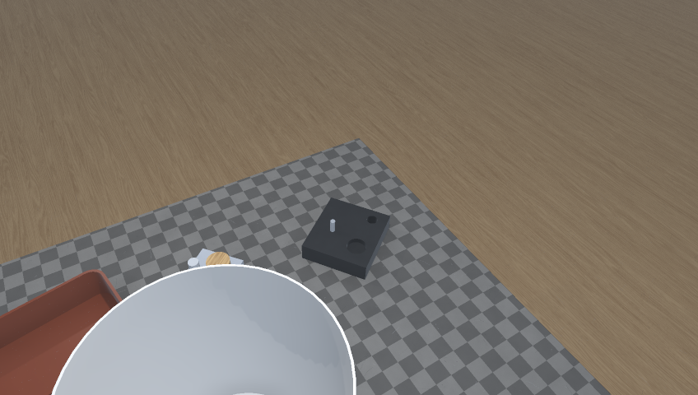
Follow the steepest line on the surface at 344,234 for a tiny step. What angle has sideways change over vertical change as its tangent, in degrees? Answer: 90
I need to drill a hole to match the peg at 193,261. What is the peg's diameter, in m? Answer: 0.015
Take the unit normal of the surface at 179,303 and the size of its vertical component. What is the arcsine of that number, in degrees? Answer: 4
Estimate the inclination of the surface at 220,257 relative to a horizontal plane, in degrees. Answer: 0
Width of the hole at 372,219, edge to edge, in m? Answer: 0.017
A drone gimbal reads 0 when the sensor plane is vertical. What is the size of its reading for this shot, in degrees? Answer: 45
